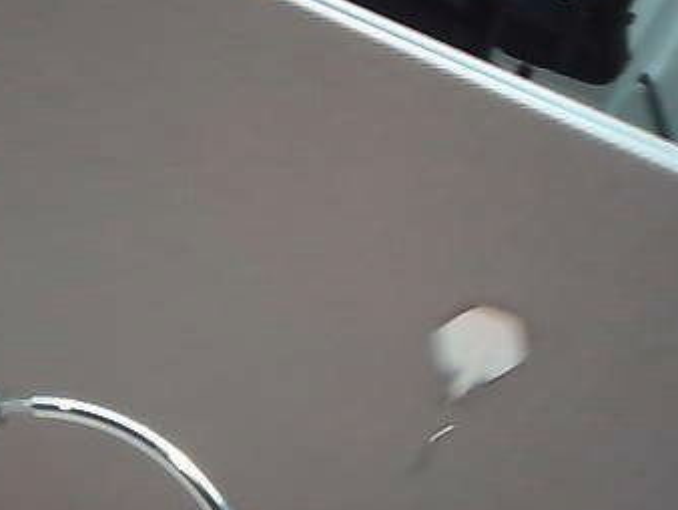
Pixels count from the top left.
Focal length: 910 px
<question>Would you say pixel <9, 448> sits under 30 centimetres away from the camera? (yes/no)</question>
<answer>No</answer>
